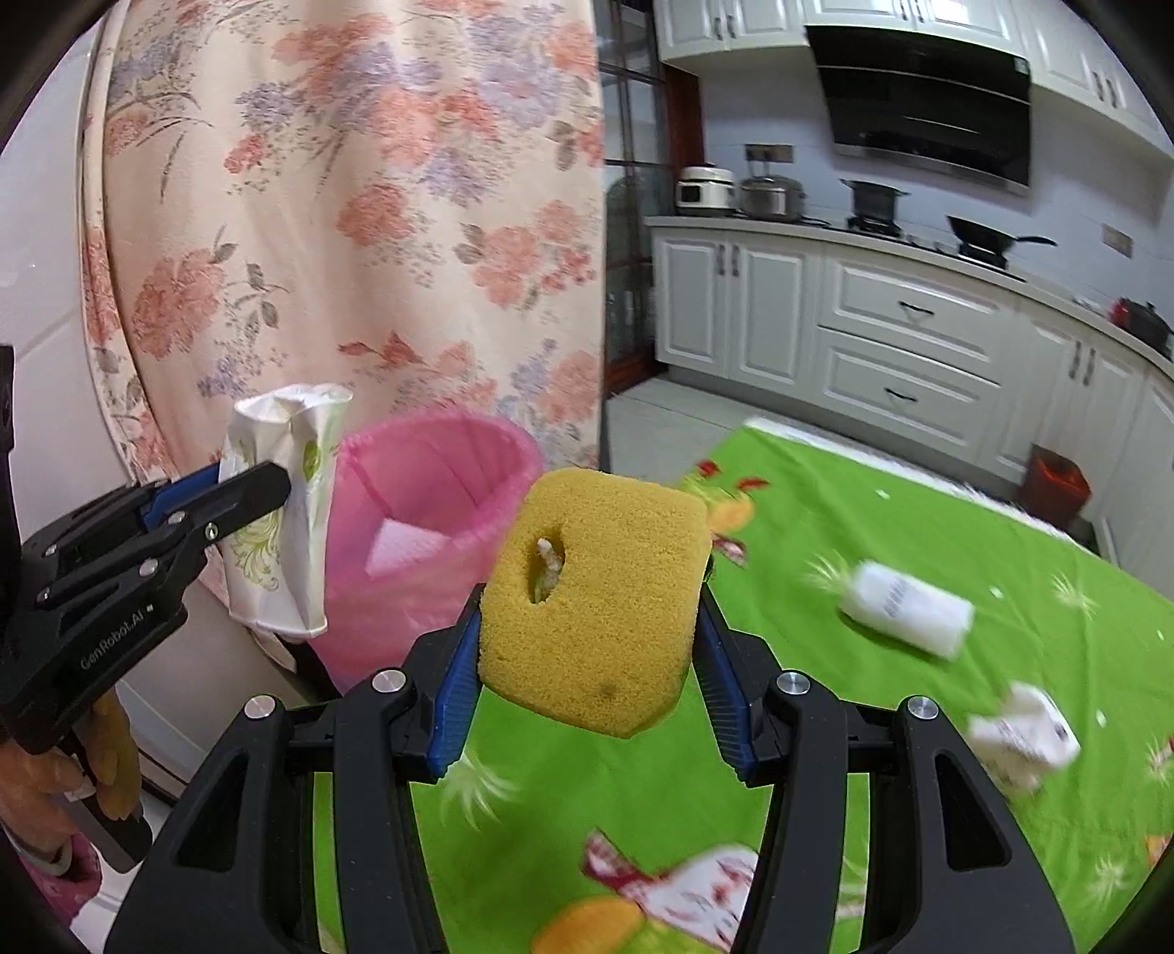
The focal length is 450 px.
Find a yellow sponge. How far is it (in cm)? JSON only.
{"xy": [596, 657], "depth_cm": 9.6}
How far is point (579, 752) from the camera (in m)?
0.217
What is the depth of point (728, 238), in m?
1.518
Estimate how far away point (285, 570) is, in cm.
14.4
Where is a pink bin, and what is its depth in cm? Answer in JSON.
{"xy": [430, 488], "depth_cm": 44.2}
